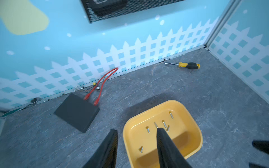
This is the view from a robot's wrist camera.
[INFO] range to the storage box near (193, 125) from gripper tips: 32.6cm
